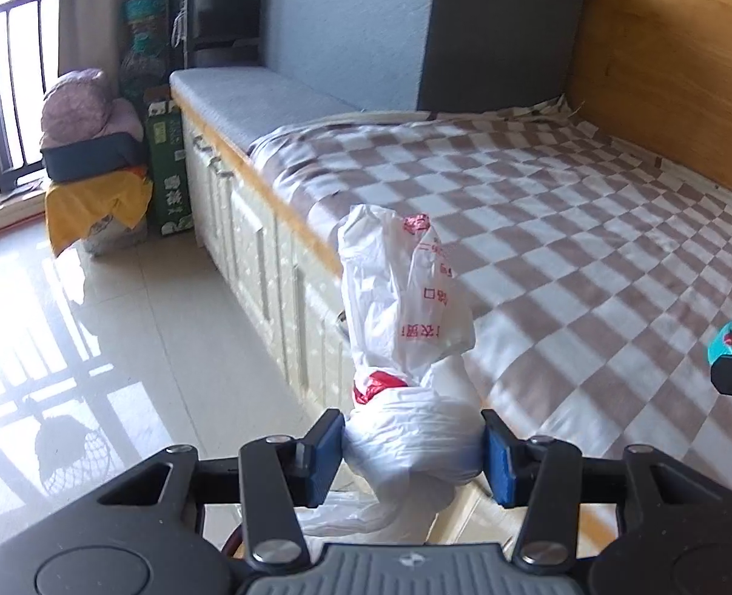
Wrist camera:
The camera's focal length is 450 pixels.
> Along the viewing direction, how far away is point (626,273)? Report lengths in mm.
363 millimetres.
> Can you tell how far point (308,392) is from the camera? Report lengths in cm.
75.6 centimetres.
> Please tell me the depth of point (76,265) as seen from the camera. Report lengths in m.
1.267 metres.
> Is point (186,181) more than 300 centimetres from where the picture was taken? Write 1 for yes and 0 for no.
0
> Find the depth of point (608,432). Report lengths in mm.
223 millimetres.
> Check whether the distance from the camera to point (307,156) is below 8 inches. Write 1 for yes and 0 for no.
0
